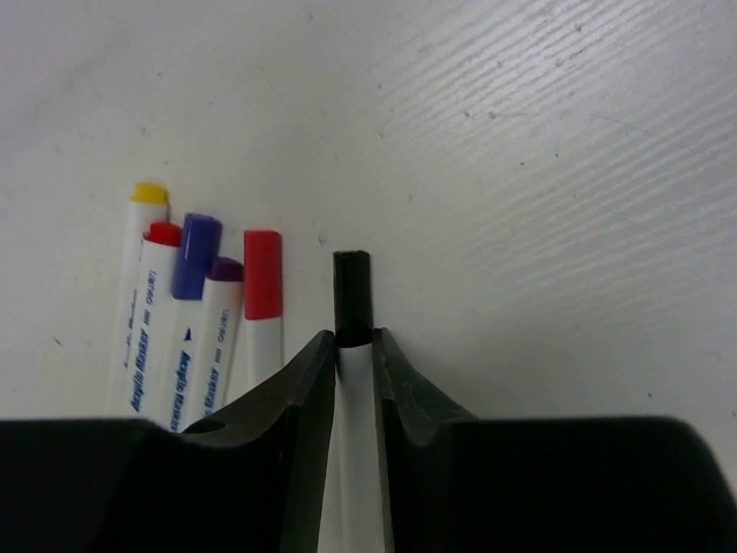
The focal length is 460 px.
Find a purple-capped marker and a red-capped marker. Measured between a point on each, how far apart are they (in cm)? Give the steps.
Purple-capped marker: pixel (223, 285), depth: about 15.8 cm
Red-capped marker: pixel (261, 244), depth: about 15.2 cm
Gap across the image: about 2.0 cm
Depth gap = 15.8 - 15.2 = 0.6 cm
Straight-line distance = sqrt(gap across the image^2 + depth gap^2) = sqrt(2.0^2 + 0.6^2) = 2.1 cm
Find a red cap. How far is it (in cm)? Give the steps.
Position in the image: (261, 279)
Opposite edges: (263, 230), (263, 318)
Size in the image = 318 - 230 = 88 px
Physical size: about 3.0 cm
Distance from the camera = focal length * physical size / size in the image = 460 * 3.0 / 88 = 15.7 cm
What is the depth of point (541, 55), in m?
0.127
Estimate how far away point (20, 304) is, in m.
0.198
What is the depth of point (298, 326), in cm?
15.9
